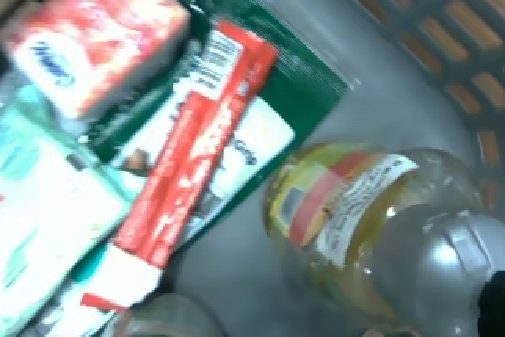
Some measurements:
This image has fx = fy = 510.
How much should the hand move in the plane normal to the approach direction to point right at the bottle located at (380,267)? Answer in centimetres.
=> right: 4.5 cm, down: 2.1 cm
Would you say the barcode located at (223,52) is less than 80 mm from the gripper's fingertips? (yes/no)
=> no
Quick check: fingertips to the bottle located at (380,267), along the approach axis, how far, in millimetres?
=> 34 mm
